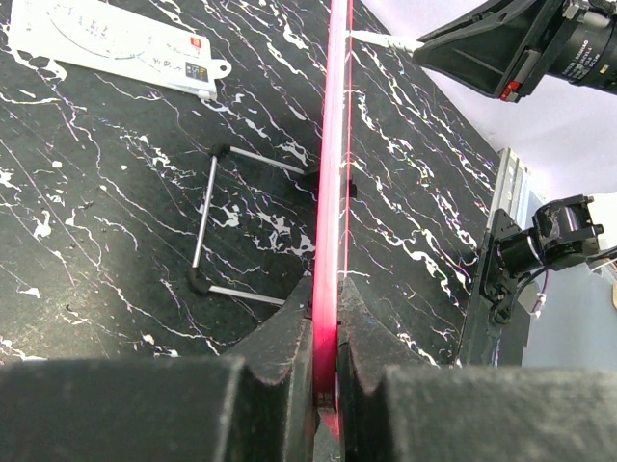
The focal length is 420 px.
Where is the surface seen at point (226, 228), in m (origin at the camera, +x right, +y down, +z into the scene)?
(-0.077, -0.002, 0.396)

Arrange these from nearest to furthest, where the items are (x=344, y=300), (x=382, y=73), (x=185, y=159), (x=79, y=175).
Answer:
(x=344, y=300) < (x=79, y=175) < (x=185, y=159) < (x=382, y=73)

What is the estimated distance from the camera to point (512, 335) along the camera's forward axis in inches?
23.10

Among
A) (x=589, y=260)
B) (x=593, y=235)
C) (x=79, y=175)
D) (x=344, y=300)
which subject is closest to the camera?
(x=344, y=300)

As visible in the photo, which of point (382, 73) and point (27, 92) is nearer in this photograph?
point (27, 92)

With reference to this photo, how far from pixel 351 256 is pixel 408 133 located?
0.881ft

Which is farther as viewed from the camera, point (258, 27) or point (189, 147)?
point (258, 27)

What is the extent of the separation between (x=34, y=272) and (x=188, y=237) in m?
0.116

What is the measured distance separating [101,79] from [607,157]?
2.756ft

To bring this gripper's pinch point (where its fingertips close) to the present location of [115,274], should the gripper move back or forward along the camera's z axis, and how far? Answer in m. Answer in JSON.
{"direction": "forward", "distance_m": 0.177}

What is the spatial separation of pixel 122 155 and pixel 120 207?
1.96 inches

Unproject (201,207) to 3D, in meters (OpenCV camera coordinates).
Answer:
(-0.098, -0.022, 0.390)

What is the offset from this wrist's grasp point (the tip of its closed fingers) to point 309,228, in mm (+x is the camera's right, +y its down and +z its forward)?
(-4, -22, 304)

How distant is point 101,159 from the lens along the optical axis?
1.168 feet

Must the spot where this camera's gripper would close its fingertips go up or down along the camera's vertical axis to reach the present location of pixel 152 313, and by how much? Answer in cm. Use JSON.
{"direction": "down", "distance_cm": 4.5}

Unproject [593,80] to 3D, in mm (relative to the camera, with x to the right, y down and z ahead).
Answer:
(226, -120, 316)

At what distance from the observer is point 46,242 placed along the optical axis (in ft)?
1.015

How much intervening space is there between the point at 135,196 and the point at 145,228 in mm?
30

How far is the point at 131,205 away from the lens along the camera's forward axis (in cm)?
35.4

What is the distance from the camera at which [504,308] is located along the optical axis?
58.9 centimetres

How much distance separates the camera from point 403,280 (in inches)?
19.74

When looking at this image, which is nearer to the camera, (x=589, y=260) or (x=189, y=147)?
(x=189, y=147)

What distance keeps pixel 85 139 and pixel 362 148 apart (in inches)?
13.00

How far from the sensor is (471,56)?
0.337 m

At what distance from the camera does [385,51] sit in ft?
2.292

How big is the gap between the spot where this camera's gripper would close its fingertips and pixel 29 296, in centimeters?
24.2

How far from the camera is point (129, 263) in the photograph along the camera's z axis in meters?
0.335
